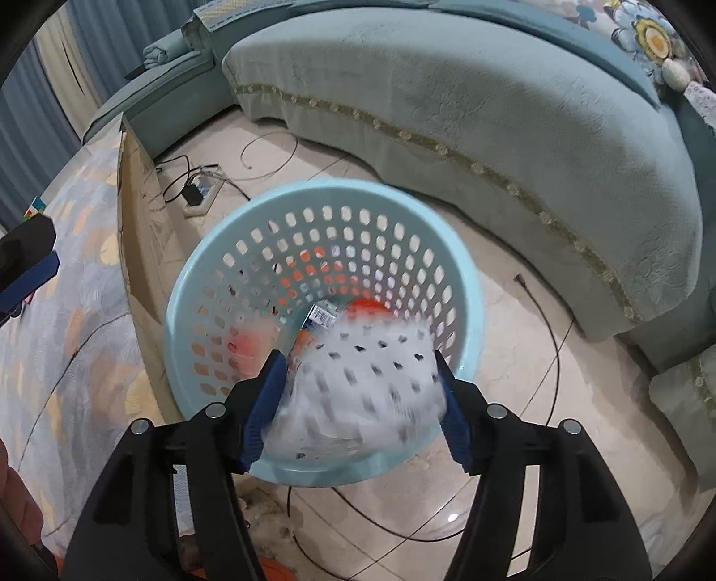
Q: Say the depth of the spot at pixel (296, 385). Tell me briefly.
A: 3.9 inches from the camera.
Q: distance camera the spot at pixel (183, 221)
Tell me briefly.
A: 29.4 inches or so.
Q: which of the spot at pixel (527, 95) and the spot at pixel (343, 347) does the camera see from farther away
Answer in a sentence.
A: That's the spot at pixel (527, 95).
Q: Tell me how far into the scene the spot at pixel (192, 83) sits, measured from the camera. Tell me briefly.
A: Maybe 32.0 inches.
